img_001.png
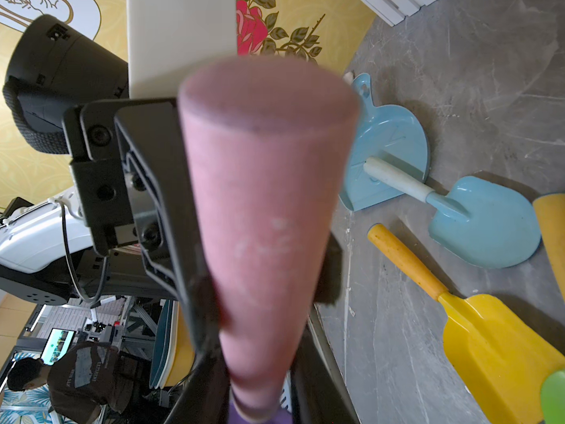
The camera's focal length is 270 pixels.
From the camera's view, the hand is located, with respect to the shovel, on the left.
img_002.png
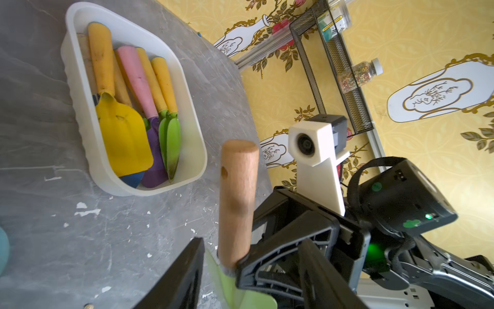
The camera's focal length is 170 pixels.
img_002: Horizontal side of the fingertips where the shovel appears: left
